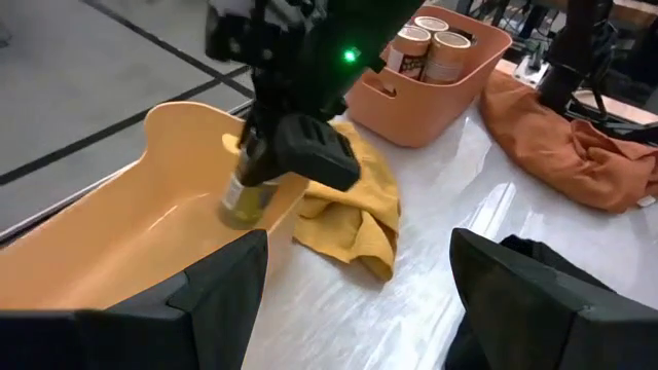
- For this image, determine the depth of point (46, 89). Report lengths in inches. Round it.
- 75 in.
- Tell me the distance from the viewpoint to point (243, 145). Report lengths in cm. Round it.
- 28 cm.
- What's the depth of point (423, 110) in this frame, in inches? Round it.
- 17 in.
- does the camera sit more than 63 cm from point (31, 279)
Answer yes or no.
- No.
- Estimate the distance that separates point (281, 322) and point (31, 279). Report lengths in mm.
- 222 mm.
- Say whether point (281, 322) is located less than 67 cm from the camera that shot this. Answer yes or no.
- Yes.
